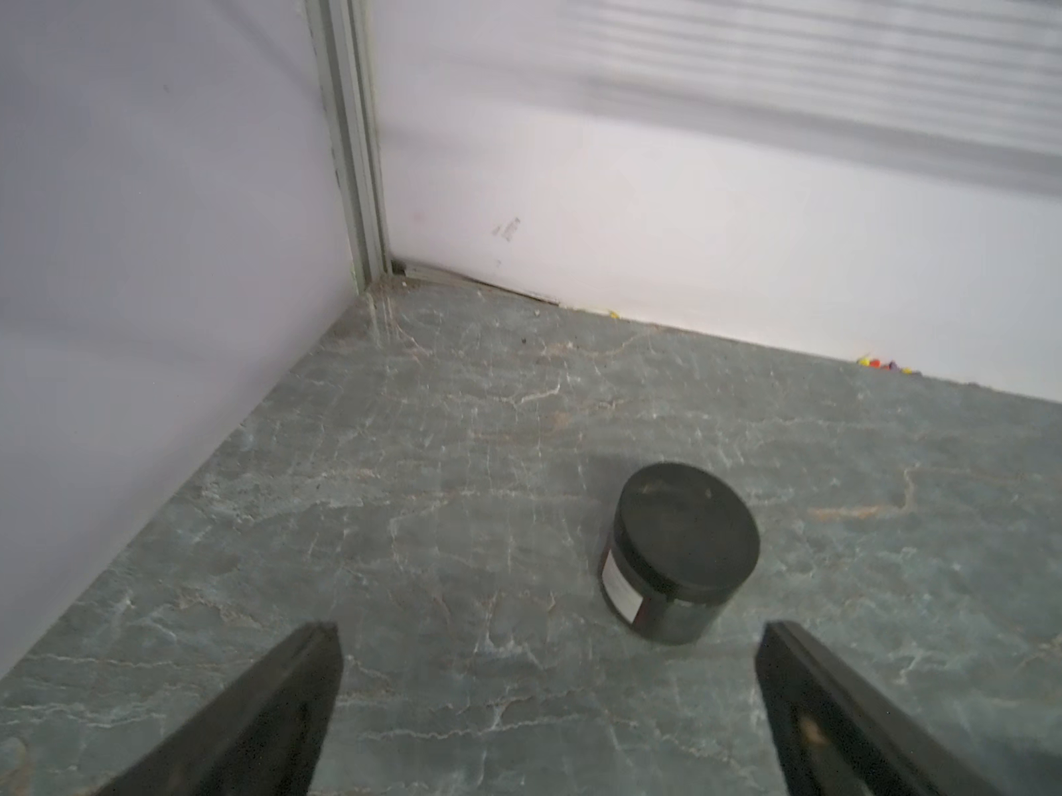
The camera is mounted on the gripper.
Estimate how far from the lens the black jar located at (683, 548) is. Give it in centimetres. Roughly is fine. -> 21 cm
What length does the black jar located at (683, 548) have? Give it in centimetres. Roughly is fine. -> 8 cm
